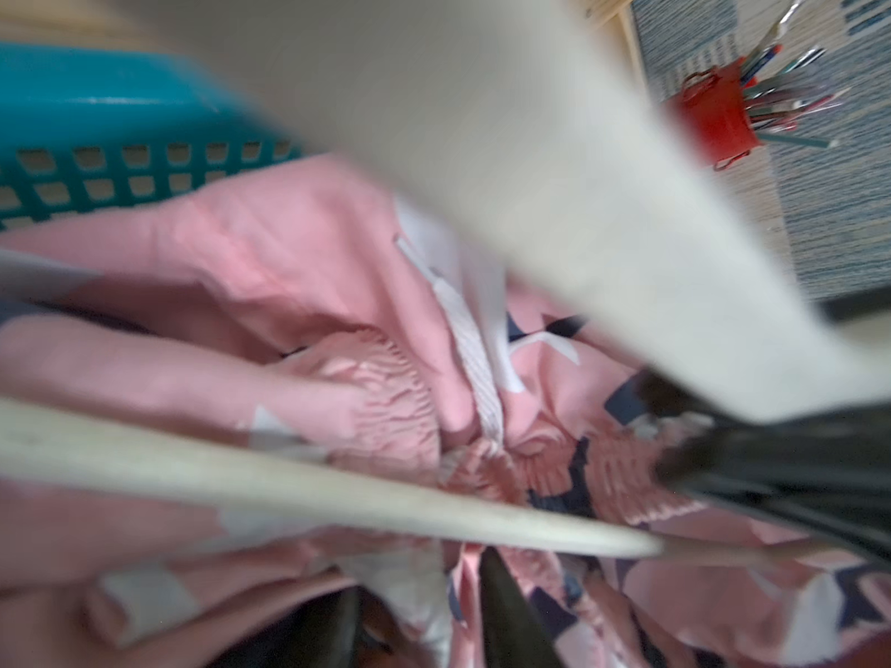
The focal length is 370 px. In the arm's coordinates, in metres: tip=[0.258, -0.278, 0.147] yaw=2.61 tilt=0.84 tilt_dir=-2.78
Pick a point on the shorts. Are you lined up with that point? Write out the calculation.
Shorts: at (255, 259)
Going straight down, the gripper lands at: (426, 535)
Error right in the image ~ -0.043 m
Error up in the image ~ 0.062 m
Image right, in the arm's axes = (cos(yaw), sin(yaw)) = (cos(2.61), sin(2.61)) = (-0.862, 0.507)
Image up, in the arm's axes = (-sin(yaw), cos(yaw)) = (-0.507, -0.862)
Move = error right * image right + error up * image up = -0.043 * (-0.862, 0.507) + 0.062 * (-0.507, -0.862) = (0.006, -0.075) m
New position = tip + move = (0.258, -0.278) + (0.006, -0.075) = (0.264, -0.353) m
Length of the move = sqrt(0.006**2 + (-0.075)**2) = 0.075 m
Lined up (within 0.02 m)? 0.075 >= 0.02, so no
